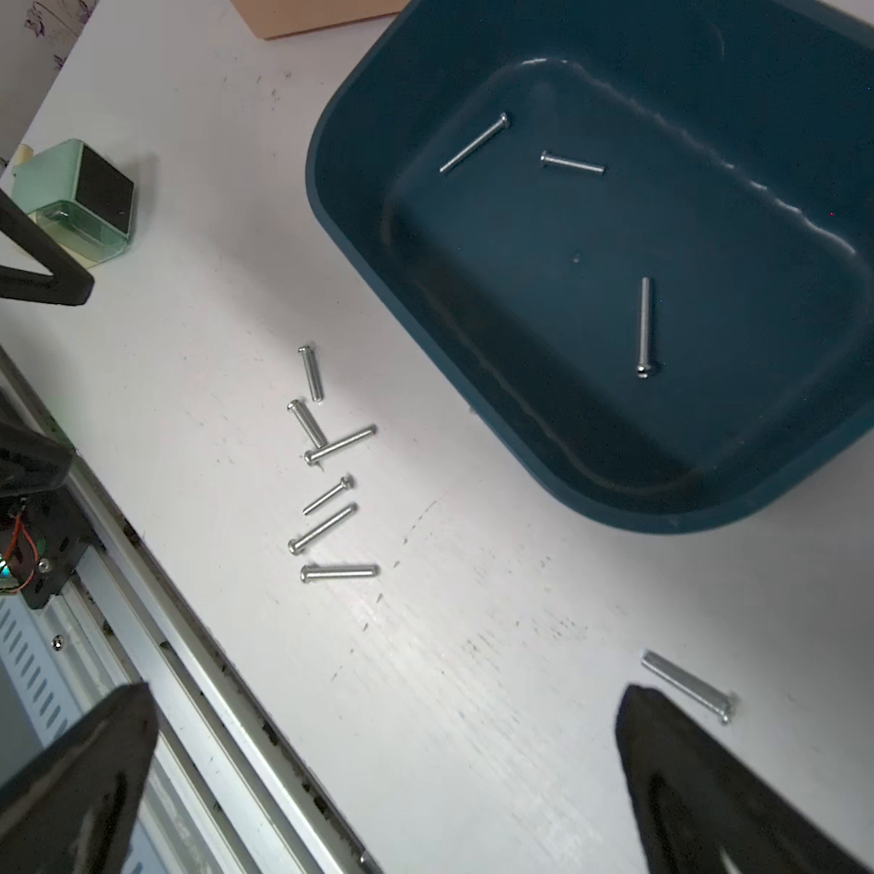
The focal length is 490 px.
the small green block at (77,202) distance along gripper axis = 12.5 inches
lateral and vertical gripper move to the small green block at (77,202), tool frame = 8.4 inches left, then 2.7 inches up
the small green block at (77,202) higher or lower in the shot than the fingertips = higher
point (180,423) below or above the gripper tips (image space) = above
